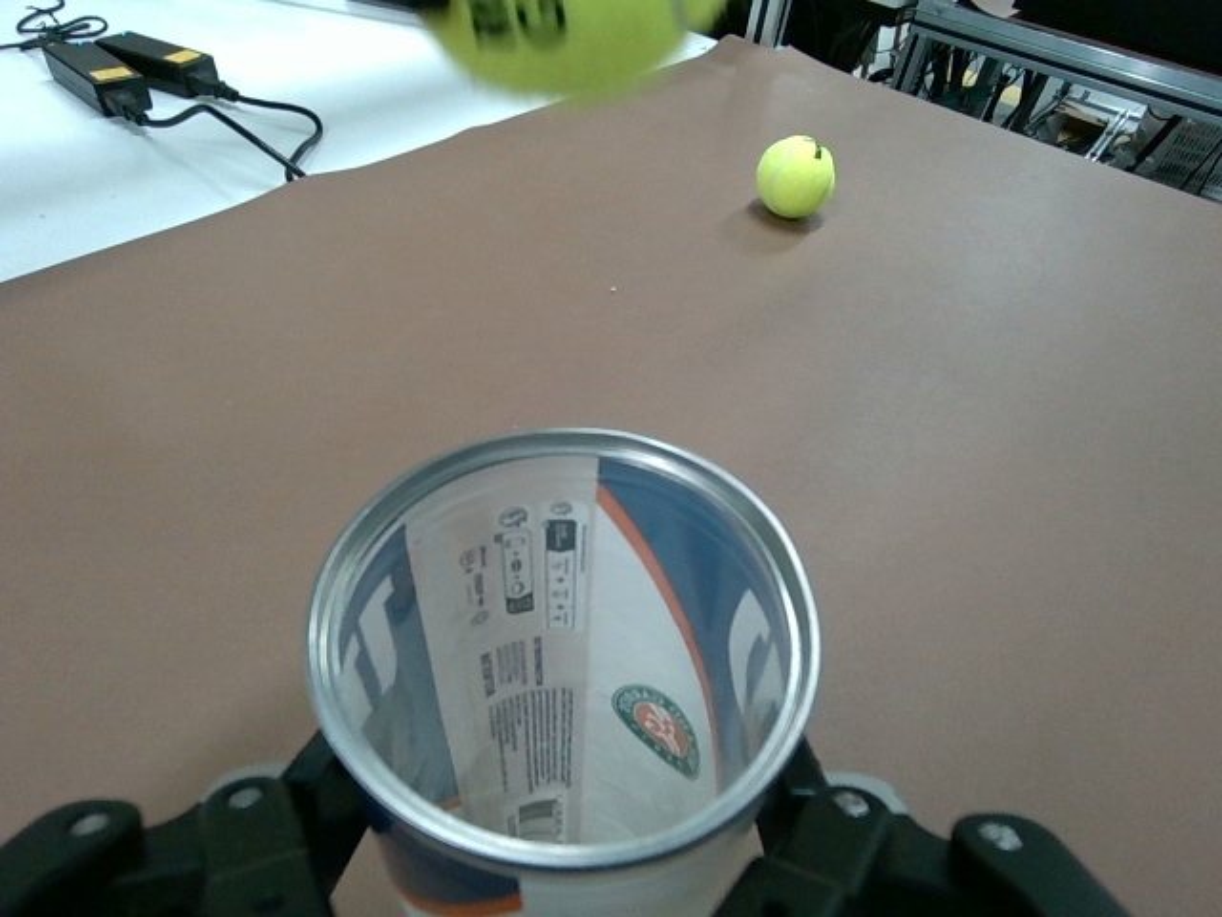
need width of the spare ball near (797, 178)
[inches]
About 2.6 inches
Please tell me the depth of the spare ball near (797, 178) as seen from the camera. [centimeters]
About 61.7 centimeters
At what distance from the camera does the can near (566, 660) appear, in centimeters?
About 17.0 centimeters
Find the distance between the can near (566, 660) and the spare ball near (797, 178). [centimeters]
About 55.5 centimeters
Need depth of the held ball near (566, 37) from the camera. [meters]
About 0.202 meters
